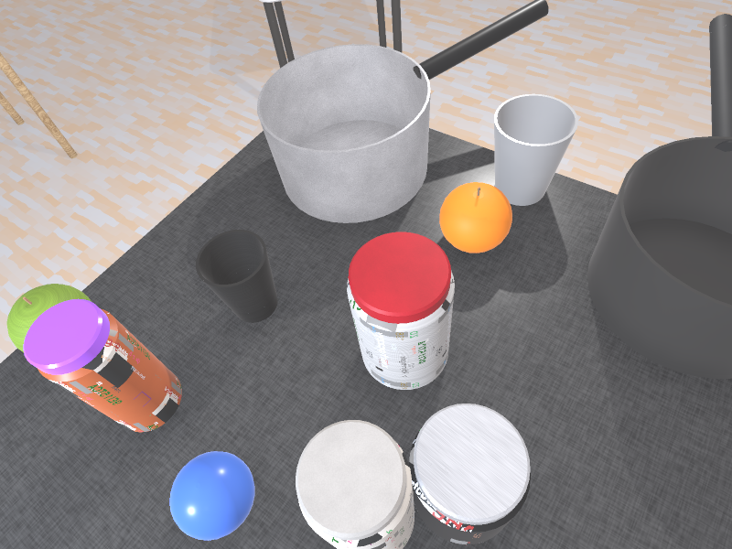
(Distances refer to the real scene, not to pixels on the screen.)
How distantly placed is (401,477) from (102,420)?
34.3 centimetres

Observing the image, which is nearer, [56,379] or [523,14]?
[56,379]

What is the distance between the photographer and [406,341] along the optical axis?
15.05 inches

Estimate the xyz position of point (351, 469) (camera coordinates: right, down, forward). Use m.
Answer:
(-0.009, 0.118, 0.294)

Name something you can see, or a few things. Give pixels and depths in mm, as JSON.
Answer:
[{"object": "pot", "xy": [360, 114], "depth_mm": 696}, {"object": "cup", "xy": [235, 265], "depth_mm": 524}, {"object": "jar", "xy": [402, 307], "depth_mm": 358}]

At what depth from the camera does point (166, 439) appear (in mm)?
466

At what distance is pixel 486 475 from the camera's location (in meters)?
0.33

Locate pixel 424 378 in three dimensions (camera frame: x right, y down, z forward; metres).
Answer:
(0.054, 0.096, 0.450)

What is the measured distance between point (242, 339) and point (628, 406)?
381 mm

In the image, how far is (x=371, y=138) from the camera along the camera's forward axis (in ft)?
2.22

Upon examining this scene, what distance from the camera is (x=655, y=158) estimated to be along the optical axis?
0.47m

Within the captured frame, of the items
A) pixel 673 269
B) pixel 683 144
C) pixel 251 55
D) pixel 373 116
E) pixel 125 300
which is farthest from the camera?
pixel 251 55

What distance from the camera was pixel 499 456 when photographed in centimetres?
33.4

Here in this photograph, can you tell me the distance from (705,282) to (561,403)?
0.21 metres

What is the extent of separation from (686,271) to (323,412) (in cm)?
40.2

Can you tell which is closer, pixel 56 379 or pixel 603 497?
pixel 56 379

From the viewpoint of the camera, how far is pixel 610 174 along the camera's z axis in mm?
1492

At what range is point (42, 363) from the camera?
35.2cm
